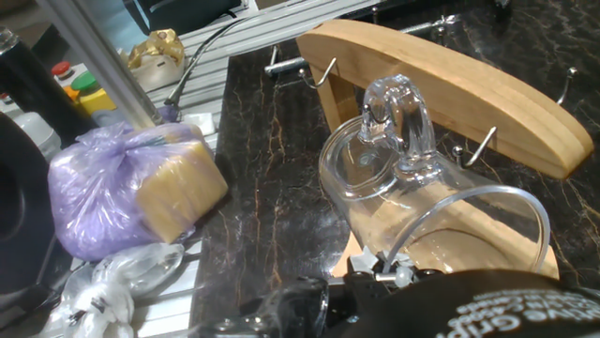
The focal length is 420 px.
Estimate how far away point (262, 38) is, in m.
0.809
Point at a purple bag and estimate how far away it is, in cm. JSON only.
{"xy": [108, 192], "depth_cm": 44.1}
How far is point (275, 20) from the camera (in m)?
0.849
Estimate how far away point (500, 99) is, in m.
0.192
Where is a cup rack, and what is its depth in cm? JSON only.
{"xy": [441, 84], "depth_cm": 21.1}
